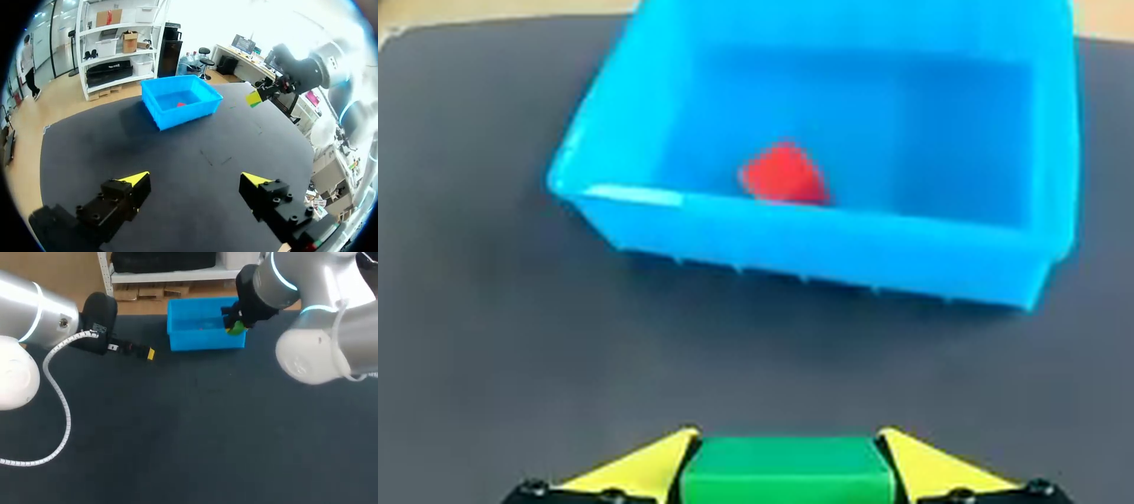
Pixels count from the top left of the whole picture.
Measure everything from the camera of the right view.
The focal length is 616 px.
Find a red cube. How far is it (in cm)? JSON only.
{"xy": [775, 172], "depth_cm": 29.2}
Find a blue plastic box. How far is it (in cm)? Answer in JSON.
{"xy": [782, 250], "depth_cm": 26.5}
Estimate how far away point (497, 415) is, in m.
0.284
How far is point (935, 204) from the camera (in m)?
0.300
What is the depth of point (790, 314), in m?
0.289
